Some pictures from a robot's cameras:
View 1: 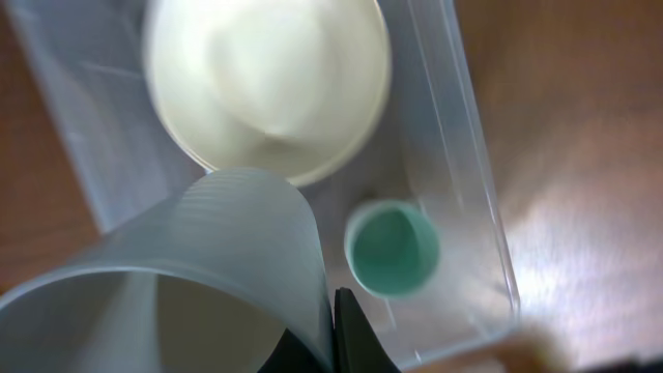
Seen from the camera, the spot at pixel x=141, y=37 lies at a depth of 13 inches.
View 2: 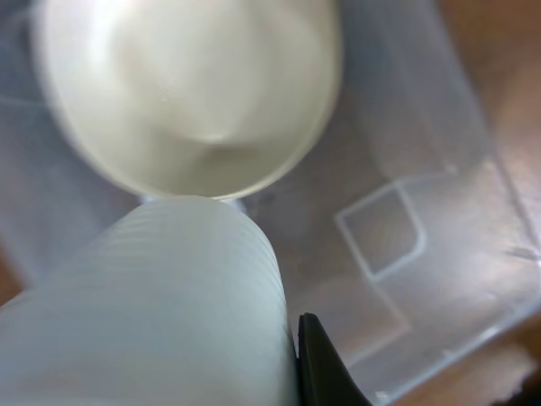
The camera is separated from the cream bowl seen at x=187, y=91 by 12 inches.
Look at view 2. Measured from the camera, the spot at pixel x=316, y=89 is 11 inches away.
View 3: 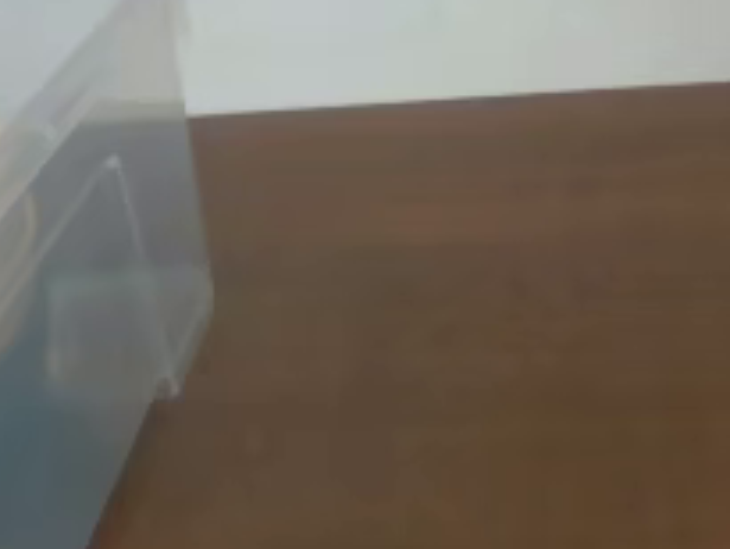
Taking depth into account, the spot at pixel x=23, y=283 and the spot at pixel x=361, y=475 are 5 inches apart.
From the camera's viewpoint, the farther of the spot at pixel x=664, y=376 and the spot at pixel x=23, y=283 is the spot at pixel x=664, y=376.
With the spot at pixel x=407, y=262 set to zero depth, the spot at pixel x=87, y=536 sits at -4 inches.
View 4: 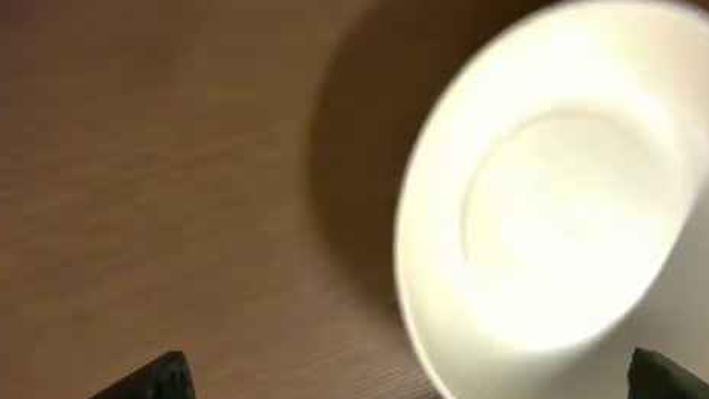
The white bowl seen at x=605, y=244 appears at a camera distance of 10 inches.
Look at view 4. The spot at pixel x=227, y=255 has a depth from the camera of 9 inches.
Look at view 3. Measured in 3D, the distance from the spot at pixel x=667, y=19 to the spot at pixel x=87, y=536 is 15 inches.
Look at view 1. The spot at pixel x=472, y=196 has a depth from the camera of 15 inches.
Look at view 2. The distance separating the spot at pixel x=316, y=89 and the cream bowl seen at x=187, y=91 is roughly 4 inches.
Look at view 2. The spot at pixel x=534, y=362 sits 15 inches from the camera.
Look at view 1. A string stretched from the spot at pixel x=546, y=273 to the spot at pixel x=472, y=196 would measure 5 inches.
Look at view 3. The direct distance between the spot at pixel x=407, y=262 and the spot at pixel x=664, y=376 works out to 5 inches.
